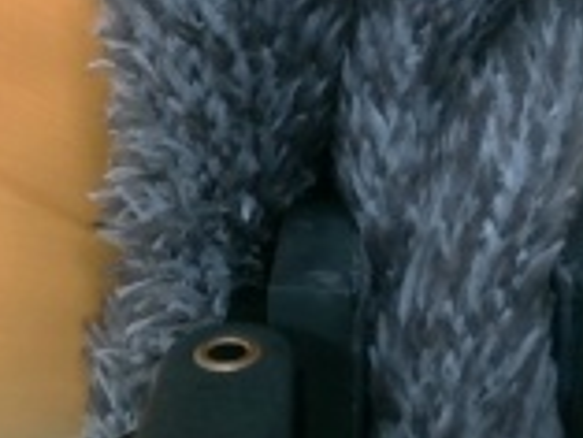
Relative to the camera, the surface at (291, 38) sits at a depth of eight centimetres.
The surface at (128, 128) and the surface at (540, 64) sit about four centimetres from each other.
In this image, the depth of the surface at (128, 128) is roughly nine centimetres.
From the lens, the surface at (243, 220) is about nine centimetres away.
